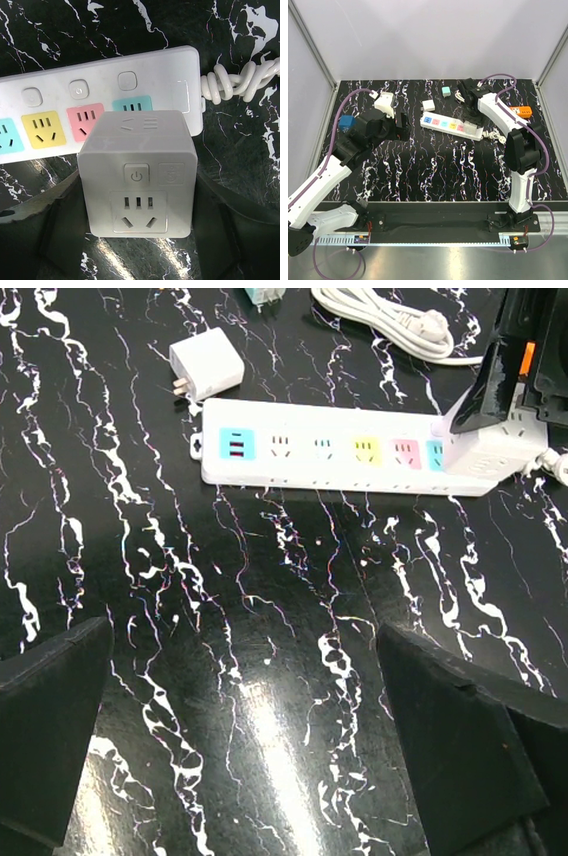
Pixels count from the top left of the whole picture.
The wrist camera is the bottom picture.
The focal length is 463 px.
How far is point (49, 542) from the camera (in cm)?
41.2
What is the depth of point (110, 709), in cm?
38.4
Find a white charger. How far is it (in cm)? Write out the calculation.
Pixel: (208, 361)
Endpoints: (178, 376), (235, 351)
Span in pixels = sqrt((235 - 178)**2 + (376 - 351)**2) = 62 px
Physical span ~ 6.2 cm
Distance from the camera = focal length * physical span / span in pixels = 463 * 6.2 / 62 = 46.3 cm
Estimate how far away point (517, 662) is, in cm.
45.1
